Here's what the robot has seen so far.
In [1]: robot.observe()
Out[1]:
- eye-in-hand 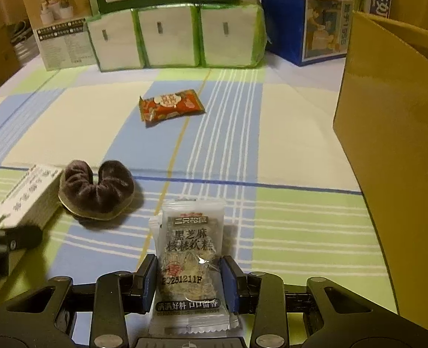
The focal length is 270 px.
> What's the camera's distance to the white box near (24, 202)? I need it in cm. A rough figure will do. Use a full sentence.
The camera depth at the white box near (24, 202) is 18 cm.
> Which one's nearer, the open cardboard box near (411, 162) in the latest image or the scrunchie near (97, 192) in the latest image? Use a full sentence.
Depth-wise, of the open cardboard box near (411, 162) in the latest image and the scrunchie near (97, 192) in the latest image, the nearer is the open cardboard box.
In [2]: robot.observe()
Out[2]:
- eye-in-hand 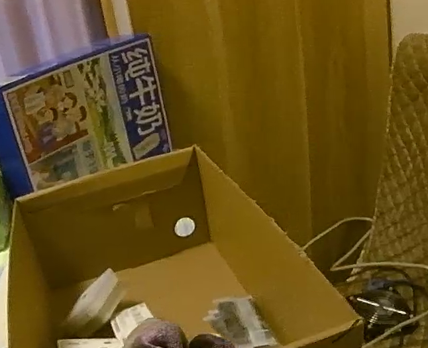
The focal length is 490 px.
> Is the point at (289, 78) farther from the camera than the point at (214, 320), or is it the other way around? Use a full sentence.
Comparing the point at (214, 320) and the point at (289, 78), the more distant object is the point at (289, 78).
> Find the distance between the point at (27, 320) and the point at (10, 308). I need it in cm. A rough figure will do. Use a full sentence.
Taking depth into account, the point at (27, 320) and the point at (10, 308) are 4 cm apart.
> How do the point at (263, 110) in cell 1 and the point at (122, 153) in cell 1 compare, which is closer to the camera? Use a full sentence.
Between the point at (263, 110) in cell 1 and the point at (122, 153) in cell 1, the one closer to the camera is the point at (122, 153) in cell 1.
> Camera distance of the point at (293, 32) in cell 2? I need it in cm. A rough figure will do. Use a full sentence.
The camera is separated from the point at (293, 32) in cell 2 by 90 cm.
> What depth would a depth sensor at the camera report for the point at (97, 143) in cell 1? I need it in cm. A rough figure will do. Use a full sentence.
The point at (97, 143) in cell 1 is at a depth of 27 cm.
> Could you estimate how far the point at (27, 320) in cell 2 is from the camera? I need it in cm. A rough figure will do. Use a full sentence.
The point at (27, 320) in cell 2 lies at roughly 37 cm from the camera.
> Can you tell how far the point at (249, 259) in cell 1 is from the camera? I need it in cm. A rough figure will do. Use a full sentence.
The depth of the point at (249, 259) in cell 1 is 18 cm.
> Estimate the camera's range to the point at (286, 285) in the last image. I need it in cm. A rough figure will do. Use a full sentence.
The camera's distance to the point at (286, 285) in the last image comes out to 39 cm.
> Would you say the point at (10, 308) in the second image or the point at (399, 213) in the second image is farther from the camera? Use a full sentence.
Depth comparison of the point at (10, 308) in the second image and the point at (399, 213) in the second image: the farther is the point at (399, 213) in the second image.
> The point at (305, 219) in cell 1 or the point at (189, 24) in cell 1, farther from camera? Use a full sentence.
Between the point at (305, 219) in cell 1 and the point at (189, 24) in cell 1, the greater distance from the camera belongs to the point at (189, 24) in cell 1.
